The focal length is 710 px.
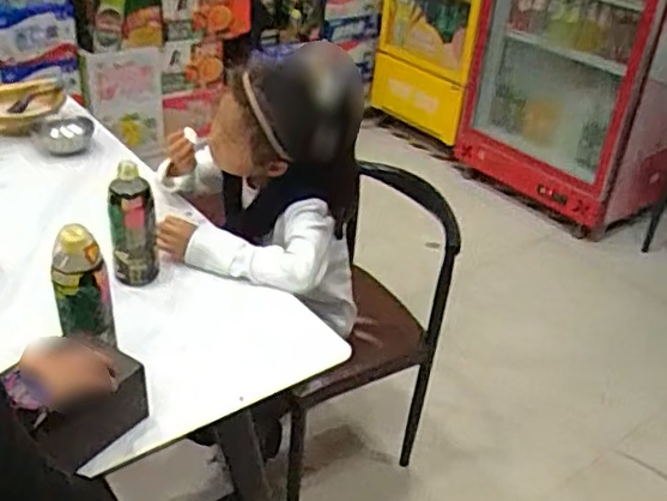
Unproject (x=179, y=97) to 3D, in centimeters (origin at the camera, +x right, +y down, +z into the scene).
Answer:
(-58.4, -57.8, 268.4)

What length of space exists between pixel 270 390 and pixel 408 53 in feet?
7.209

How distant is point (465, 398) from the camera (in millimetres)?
1752

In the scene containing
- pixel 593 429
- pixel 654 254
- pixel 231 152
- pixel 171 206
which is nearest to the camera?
pixel 231 152

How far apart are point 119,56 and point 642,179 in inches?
72.85

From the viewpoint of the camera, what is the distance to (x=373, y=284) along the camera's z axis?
1.573m

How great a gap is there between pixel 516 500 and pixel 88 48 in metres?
2.001

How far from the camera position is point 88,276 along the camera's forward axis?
83.1 centimetres

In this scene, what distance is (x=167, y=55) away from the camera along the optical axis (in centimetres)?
265.1

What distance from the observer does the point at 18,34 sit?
7.721ft

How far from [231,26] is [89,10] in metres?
0.510

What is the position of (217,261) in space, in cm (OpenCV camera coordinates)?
(-17.9, 1.8, 109.4)

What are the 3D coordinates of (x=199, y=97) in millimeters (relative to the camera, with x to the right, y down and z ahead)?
(-509, -579, 2691)

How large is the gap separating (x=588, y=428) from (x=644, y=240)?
886 mm

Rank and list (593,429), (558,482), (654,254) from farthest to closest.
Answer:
(654,254) > (593,429) > (558,482)

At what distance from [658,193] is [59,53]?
2133 mm

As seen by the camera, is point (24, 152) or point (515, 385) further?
point (515, 385)

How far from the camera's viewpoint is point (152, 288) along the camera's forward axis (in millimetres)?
1072

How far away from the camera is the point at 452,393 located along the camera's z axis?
1747 mm

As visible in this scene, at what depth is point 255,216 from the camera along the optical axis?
50.58 inches

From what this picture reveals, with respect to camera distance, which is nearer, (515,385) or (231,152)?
(231,152)

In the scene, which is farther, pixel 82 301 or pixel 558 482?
pixel 558 482

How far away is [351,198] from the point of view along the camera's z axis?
1386 mm
